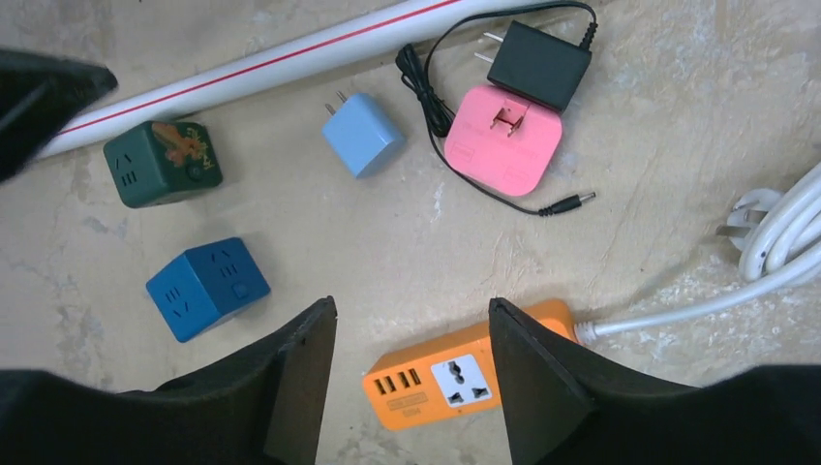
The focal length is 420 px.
To carry the blue cube plug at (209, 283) over to the orange power strip, should the arm head toward the right side of the frame?
yes
If the gripper were lined up over the orange power strip but meant to reach the blue cube plug, which way should it shift in the image, right or left?
left
